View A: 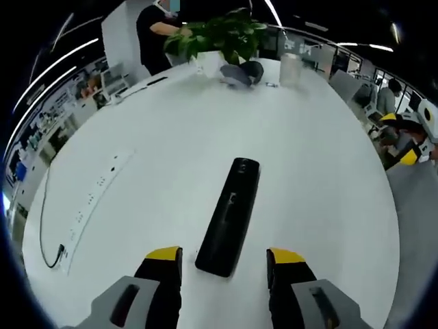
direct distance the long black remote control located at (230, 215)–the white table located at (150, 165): 161 millimetres.
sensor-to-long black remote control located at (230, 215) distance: 156 millimetres.
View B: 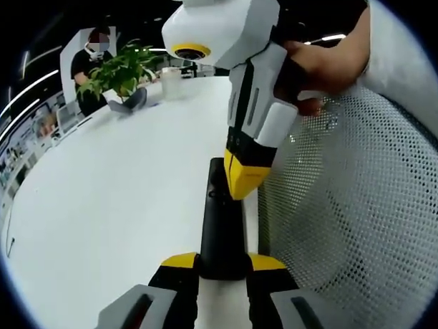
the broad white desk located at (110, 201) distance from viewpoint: 174 millimetres.
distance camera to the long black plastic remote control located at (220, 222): 134 millimetres.
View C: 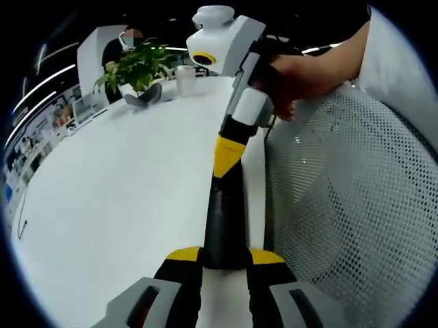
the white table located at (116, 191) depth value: 175 millimetres.
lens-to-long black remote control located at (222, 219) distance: 132 millimetres.
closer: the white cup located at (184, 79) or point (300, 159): Point (300, 159).
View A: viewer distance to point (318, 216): 163 millimetres.
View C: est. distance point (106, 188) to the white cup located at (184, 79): 499 millimetres.
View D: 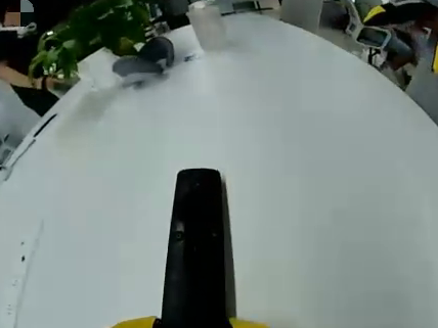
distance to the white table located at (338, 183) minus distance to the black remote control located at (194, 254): 47 millimetres.
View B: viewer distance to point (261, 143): 87 millimetres.
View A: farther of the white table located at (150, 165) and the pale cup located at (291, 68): The pale cup.
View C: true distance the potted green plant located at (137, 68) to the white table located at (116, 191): 552 millimetres.
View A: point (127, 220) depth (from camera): 163 millimetres.
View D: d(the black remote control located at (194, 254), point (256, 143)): 138 millimetres.
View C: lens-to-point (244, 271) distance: 110 millimetres.
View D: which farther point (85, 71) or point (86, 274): Point (85, 71).
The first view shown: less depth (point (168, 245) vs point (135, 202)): Point (168, 245).
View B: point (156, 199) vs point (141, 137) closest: Point (156, 199).
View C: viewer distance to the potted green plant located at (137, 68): 388 millimetres.
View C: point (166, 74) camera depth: 555 millimetres.
